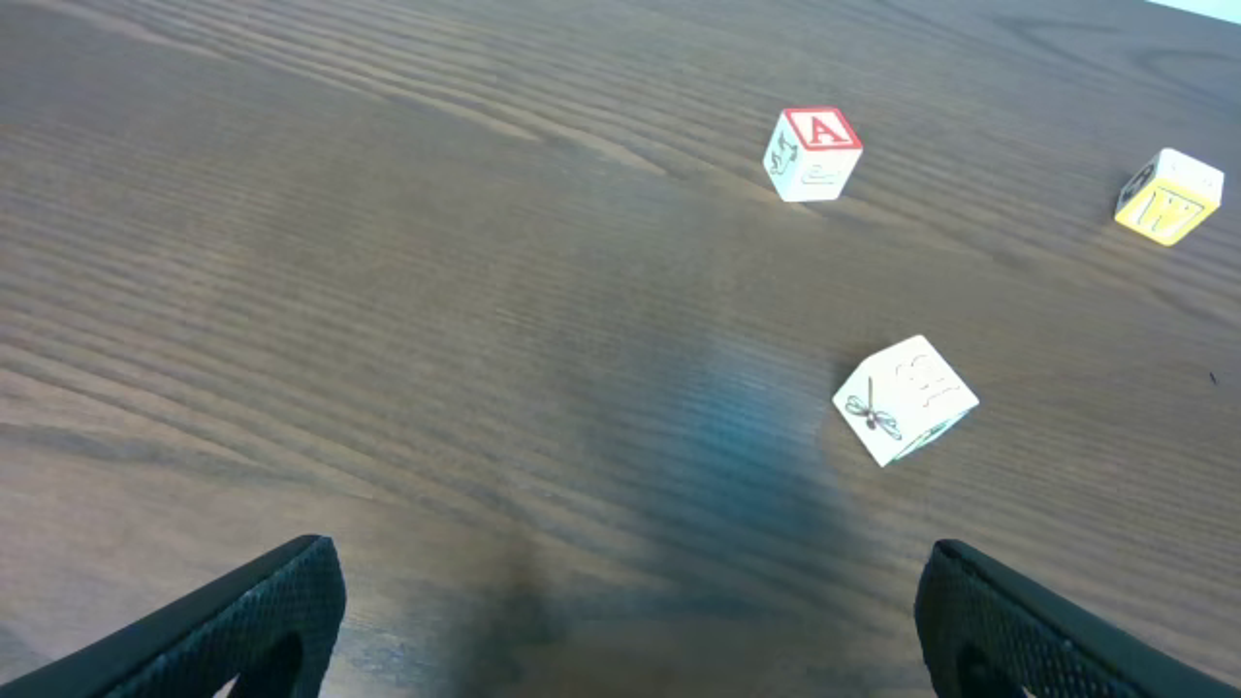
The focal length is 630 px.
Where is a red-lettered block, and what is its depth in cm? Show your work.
Location: (811, 156)
Edges: (766, 154), (859, 154)
Apparent size = 859 − 766 = 93 px
Real size ≈ 4.2 cm
Depth = focal length × real size / apparent size = 630 × 4.2 / 93 = 28.5 cm
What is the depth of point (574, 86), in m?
0.326
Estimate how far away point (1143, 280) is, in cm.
30.2
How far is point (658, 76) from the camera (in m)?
0.340
